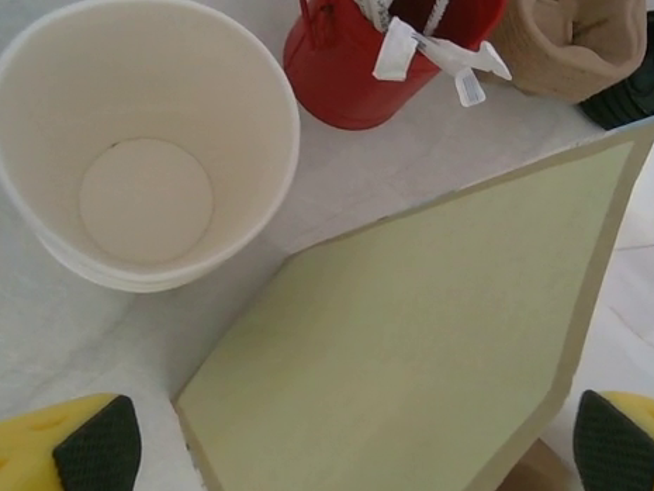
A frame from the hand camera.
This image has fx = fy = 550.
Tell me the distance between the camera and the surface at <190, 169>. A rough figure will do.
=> Estimated at 27 cm.
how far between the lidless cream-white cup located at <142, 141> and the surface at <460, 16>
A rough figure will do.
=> Close to 19 cm.
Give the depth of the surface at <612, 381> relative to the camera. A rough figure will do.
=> Close to 19 cm.
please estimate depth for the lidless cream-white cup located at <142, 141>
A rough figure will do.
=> Maybe 26 cm.
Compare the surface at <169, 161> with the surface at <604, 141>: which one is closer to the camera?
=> It looks like the surface at <604, 141> is nearer.
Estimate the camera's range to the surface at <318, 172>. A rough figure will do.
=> Roughly 36 cm from the viewpoint.
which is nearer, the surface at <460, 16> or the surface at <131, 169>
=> The surface at <131, 169> is the nearer one.
